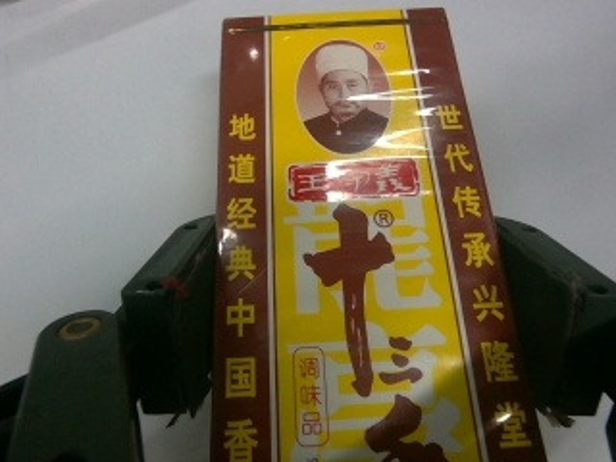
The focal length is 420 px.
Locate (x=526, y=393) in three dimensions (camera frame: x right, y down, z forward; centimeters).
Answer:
(3.8, 2.8, 7.2)

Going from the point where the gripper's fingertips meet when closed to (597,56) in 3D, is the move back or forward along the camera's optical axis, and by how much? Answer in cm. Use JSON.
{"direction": "forward", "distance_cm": 2.1}

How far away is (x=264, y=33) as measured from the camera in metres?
0.098

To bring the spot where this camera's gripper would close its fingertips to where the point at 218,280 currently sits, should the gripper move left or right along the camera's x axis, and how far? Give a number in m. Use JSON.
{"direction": "left", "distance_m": 0.029}

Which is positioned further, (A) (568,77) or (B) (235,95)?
(A) (568,77)

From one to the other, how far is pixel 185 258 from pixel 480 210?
2.25 inches

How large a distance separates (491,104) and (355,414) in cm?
10.2

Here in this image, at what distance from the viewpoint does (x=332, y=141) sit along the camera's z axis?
0.089 m

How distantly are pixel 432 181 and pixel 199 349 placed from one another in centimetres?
5.6

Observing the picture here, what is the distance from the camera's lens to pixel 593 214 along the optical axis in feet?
0.372

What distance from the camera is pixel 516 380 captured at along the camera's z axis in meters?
0.073

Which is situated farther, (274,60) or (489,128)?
(489,128)

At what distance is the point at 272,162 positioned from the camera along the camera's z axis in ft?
0.287

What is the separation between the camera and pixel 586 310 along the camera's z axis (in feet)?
0.205

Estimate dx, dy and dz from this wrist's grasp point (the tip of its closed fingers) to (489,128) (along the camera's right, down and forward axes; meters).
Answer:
(0.043, -0.039, 0.011)

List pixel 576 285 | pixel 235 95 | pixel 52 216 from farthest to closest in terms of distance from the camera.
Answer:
1. pixel 52 216
2. pixel 235 95
3. pixel 576 285

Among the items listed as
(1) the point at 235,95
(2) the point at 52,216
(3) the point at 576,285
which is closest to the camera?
(3) the point at 576,285

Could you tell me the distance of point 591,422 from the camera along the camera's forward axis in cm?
8.5

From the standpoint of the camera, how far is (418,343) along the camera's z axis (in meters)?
0.075

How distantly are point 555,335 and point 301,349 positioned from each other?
0.140ft

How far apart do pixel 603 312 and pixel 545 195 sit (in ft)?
0.203

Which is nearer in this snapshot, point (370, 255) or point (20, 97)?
point (370, 255)

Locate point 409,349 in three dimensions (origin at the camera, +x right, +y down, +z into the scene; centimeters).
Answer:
(1.8, 2.1, 7.5)

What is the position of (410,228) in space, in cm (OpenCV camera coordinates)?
(2.0, -0.1, 8.2)

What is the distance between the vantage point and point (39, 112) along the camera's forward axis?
128 mm

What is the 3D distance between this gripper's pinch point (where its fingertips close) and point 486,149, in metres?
0.052

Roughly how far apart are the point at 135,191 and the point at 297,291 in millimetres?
65
